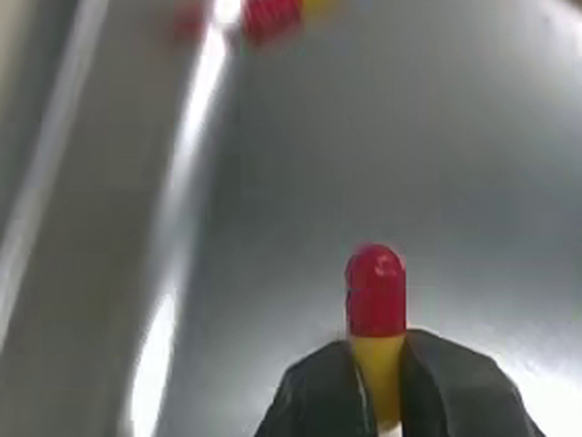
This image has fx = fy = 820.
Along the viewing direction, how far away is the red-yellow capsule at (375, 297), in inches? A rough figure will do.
4

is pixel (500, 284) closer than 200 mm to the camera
Yes

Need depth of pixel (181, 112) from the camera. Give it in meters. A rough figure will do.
0.15

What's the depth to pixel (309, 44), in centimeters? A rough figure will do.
15

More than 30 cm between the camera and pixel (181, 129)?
No

